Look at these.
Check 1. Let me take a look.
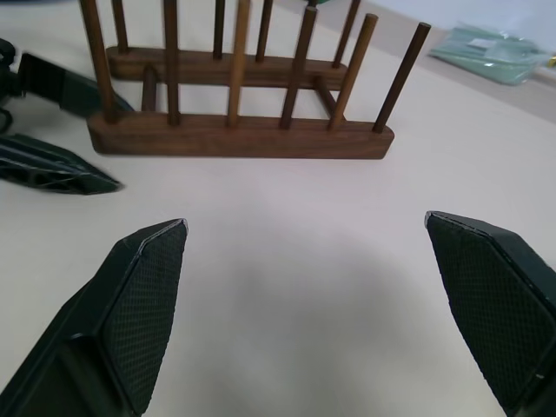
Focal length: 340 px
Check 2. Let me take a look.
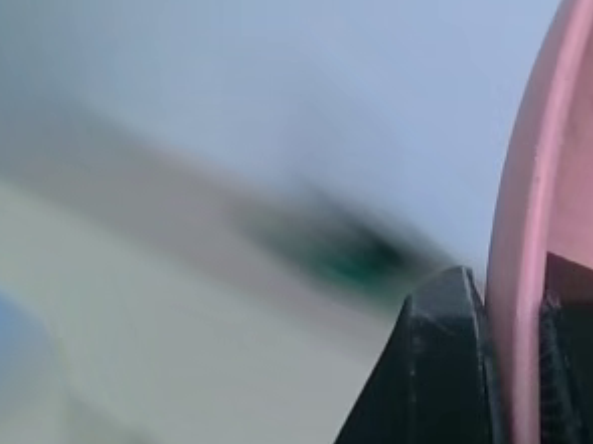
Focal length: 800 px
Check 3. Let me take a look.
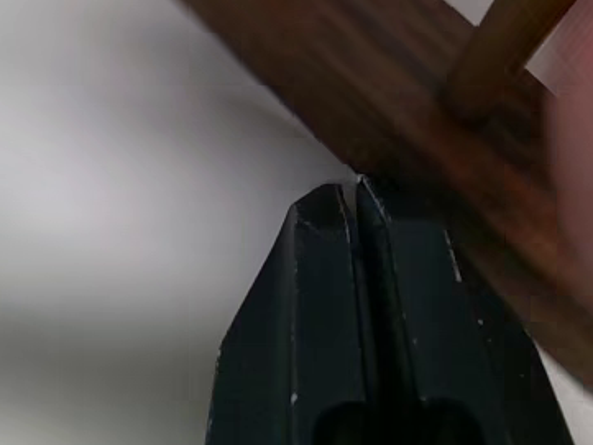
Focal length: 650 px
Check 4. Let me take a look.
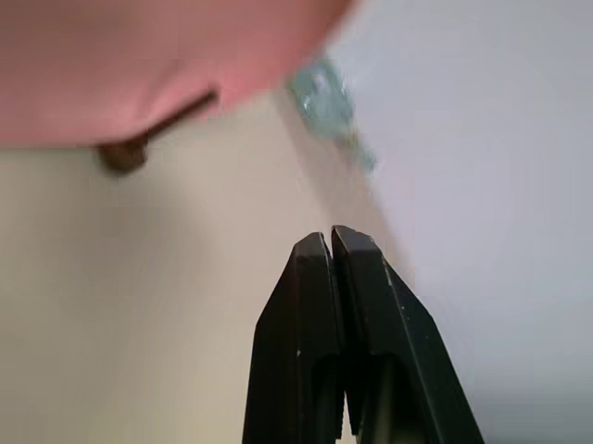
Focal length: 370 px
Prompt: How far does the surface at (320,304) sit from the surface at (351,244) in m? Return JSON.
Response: {"estimate_m": 0.018}

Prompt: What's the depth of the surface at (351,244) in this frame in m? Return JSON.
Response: {"estimate_m": 0.079}

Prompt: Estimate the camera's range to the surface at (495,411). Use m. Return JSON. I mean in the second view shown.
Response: {"estimate_m": 0.066}

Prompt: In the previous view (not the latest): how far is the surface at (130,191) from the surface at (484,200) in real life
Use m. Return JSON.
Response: {"estimate_m": 0.053}

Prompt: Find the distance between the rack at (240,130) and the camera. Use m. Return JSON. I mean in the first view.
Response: {"estimate_m": 0.229}

